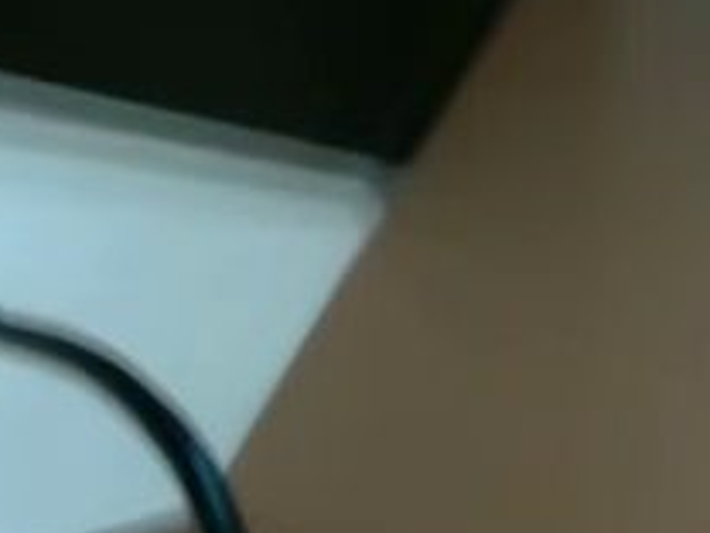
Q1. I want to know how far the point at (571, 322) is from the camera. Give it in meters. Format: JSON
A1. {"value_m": 0.994}

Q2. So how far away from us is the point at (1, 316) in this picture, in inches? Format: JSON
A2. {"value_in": 27.0}

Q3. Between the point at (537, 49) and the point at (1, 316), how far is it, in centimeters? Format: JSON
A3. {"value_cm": 55.4}

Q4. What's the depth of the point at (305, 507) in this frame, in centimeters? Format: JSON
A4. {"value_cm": 109.3}

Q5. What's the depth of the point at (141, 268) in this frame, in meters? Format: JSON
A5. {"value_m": 0.784}

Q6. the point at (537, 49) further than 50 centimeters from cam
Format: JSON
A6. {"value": true}

